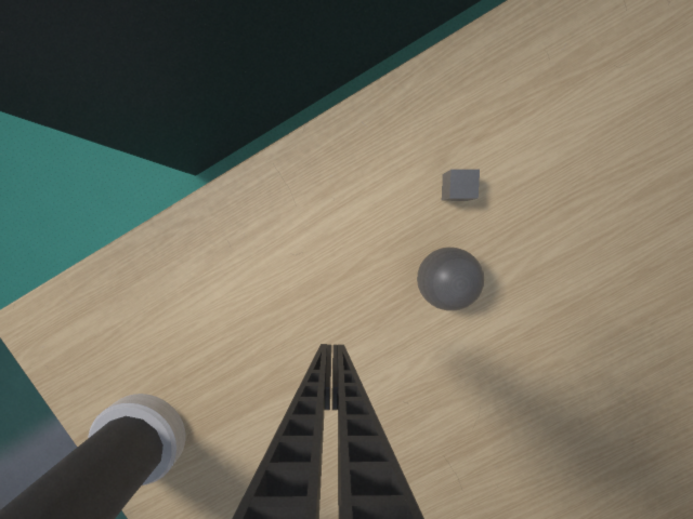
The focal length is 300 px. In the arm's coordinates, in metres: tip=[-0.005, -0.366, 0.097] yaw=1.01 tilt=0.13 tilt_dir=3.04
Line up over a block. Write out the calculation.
Block: at (460, 185)
Spot straight below the gripper: (341, 293)
Gap right in the image ≈ 0.103 m
Gap up in the image ≈ 0.105 m
Image right, in the arm's axes = (cos(yaw), sin(yaw)) = (cos(1.01), sin(1.01)) = (0.532, 0.847)
Image up, in the arm's axes = (-sin(yaw), cos(yaw)) = (-0.847, 0.532)
Move = gap right · image right + gap up · image up = 0.103 · (0.532, 0.847) + 0.105 · (-0.847, 0.532) = (-0.034, 0.143) m
Goal = tip + move = (-0.005, -0.366) + (-0.034, 0.143) = (-0.039, -0.223) m
Distance to move = √((-0.034)² + 0.143²) = 0.147 m
Lined up before the move (within 0.02 m)? 0.147 ≥ 0.02, so no
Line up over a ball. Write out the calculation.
Ball: at (450, 279)
Spot straight below the gripper: (341, 293)
Gap right in the image ≈ 0.089 m
Gap up in the image ≈ 0.026 m
Image right, in the arm's axes = (cos(yaw), sin(yaw)) = (cos(1.01), sin(1.01)) = (0.532, 0.847)
Image up, in the arm's axes = (-sin(yaw), cos(yaw)) = (-0.847, 0.532)
Move = gap right · image right + gap up · image up = 0.089 · (0.532, 0.847) + 0.026 · (-0.847, 0.532) = (0.025, 0.089) m
Goal = tip + move = (-0.005, -0.366) + (0.025, 0.089) = (0.020, -0.277) m
Distance to move = √(0.025² + 0.089²) = 0.092 m
Lined up before the move (within 0.02 m)? 0.092 ≥ 0.02, so no
